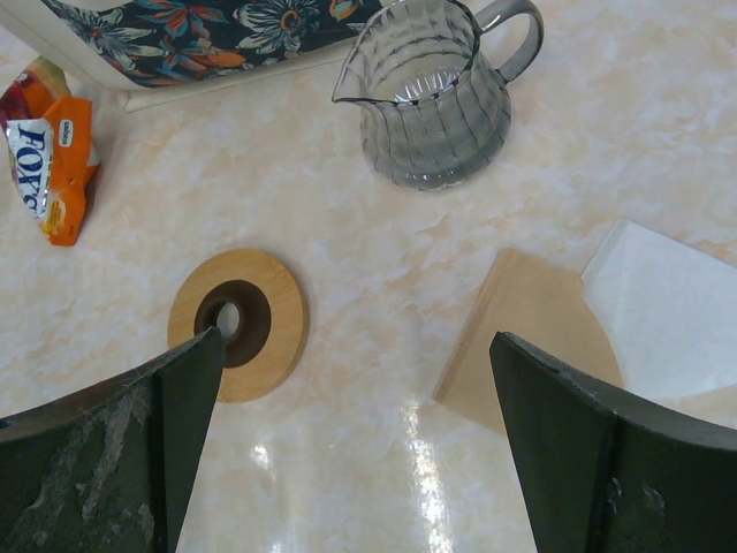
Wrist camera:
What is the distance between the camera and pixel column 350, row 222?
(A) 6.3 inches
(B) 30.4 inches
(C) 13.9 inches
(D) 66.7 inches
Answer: C
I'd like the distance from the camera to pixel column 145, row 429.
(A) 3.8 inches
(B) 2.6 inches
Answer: A
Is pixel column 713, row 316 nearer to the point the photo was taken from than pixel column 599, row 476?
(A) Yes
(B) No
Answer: B
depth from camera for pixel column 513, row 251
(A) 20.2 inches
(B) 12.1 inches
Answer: B
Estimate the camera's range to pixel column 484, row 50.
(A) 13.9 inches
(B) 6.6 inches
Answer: A
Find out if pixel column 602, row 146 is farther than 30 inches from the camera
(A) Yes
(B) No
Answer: B
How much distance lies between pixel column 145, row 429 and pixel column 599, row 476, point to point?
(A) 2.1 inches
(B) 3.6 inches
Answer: B
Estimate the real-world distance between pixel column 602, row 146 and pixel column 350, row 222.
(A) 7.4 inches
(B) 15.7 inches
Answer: A
